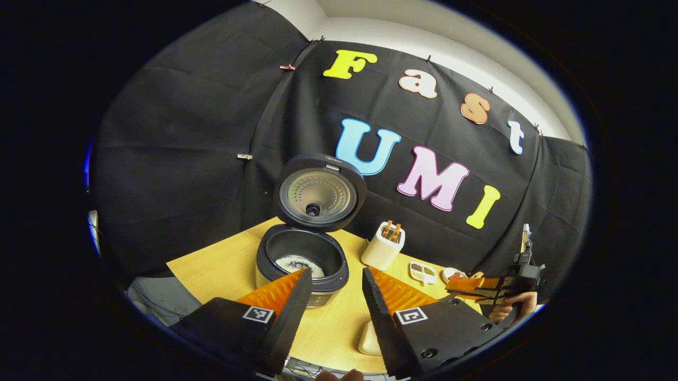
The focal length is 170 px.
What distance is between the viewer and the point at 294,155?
96.1 cm

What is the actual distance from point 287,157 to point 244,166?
28.8 centimetres

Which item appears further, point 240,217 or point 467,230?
point 240,217

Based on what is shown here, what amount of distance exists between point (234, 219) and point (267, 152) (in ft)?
1.823

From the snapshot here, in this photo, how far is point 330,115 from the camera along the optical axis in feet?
2.974

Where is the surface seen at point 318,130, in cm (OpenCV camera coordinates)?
(-14.4, -41.7, 93.9)

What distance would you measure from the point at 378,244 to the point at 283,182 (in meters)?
0.440

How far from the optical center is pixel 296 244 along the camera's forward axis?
0.468 meters

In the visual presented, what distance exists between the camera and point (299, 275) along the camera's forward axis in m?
0.125

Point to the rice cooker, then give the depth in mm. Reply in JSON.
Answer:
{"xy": [302, 259], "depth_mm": 474}

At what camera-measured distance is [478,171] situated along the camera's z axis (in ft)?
2.458

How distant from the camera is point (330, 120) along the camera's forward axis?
914 millimetres

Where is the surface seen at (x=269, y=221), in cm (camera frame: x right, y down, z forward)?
(-33.3, 14.4, 72.4)

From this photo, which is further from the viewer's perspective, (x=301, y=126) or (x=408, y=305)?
(x=301, y=126)

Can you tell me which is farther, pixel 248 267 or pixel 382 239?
pixel 382 239

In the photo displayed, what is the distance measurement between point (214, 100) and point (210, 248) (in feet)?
2.410

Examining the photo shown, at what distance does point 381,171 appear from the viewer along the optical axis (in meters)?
0.906

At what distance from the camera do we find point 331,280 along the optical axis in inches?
13.09
